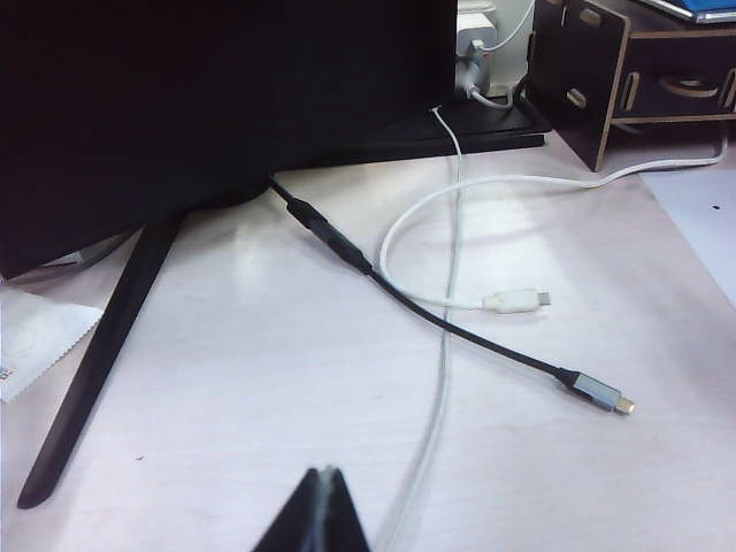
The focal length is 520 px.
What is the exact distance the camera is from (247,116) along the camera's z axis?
0.333 m

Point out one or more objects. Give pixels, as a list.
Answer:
- white cable (512, 301)

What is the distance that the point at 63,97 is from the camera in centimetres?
26.1

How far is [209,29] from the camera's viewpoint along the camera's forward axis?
0.957 feet

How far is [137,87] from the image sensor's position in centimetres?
28.2

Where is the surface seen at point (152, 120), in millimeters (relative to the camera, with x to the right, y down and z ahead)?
(-127, -88, 295)

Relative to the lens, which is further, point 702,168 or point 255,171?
point 702,168

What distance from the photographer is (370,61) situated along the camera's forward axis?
0.376 m

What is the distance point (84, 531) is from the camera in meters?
0.217

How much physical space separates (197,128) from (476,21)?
33.8 centimetres

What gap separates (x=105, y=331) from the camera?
0.303 m

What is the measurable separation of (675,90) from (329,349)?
0.325m

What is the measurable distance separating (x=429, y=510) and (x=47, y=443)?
179 mm

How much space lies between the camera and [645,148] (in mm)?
474

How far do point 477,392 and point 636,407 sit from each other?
0.245 feet

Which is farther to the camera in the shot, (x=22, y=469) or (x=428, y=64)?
(x=428, y=64)

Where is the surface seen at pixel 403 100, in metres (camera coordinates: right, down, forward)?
(0.020, -0.141, 0.416)

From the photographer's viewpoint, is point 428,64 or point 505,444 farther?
point 428,64
